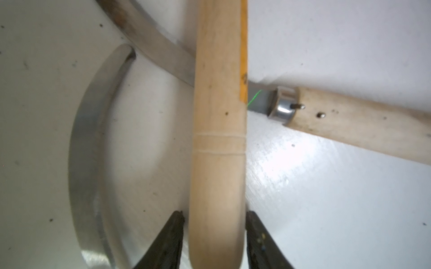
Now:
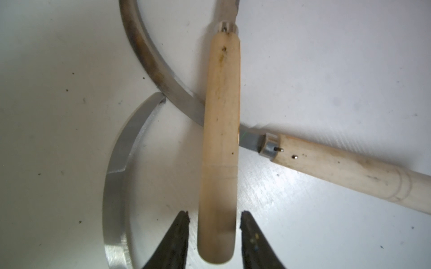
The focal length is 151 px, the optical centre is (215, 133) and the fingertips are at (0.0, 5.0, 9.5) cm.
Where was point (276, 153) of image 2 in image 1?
[294, 112]
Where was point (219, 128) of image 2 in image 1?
[206, 78]
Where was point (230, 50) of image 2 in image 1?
out of view
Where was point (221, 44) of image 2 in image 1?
out of view
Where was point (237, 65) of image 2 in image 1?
out of view
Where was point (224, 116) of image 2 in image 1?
[214, 57]
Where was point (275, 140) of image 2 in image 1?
[291, 95]
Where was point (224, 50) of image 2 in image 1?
out of view
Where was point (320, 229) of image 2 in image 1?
[348, 209]
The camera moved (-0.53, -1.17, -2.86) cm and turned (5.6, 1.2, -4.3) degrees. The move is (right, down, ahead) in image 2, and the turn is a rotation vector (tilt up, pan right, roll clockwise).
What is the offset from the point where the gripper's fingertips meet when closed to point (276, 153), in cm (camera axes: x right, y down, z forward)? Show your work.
Match in image 1: (294, 112)
Lens distortion: small, but non-square pixels can throw off triangulation
Depth ~ 10.2 cm
Right of the camera ~ 4.2 cm
Down from the camera ~ 1.2 cm
From the fingertips = (right, down, depth) - fingertips = (4.2, 1.2, 10.2) - (0.0, 5.0, 9.5) = (4.2, -3.8, 0.7) cm
Is that point where the fingertips would close? no
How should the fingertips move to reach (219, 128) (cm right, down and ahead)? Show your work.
Match in image 1: (206, 78)
Lens distortion: small
Corrected for the turn = (206, 78) rotated by (-5.6, -1.2, 4.3) degrees = (207, 94)
Parallax in y = 94 - 128 = -34 px
Pixels from centre = 94 - 133 = -39 px
Depth = (focal length * move down - pixels from centre * move ahead) / parallax = (151 * (-1.17) - (-39) * (-2.86)) / (-34) = (-176.67 - 111.54) / (-34) = -288.21 / (-34) = 8.5 cm
Right of the camera = (x - centre x) * depth / focal length = (219 - 215) * 8.5 / 151 = 0.2 cm
Down from the camera = (y - centre y) * depth / focal length = (128 - 133) * 8.5 / 151 = -0.3 cm
From the fingertips = (right, down, depth) - fingertips = (0.2, -0.3, 8.5) - (0.0, 5.0, 9.5) = (0.2, -5.3, -1.0) cm
Is that point where the fingertips would close? no
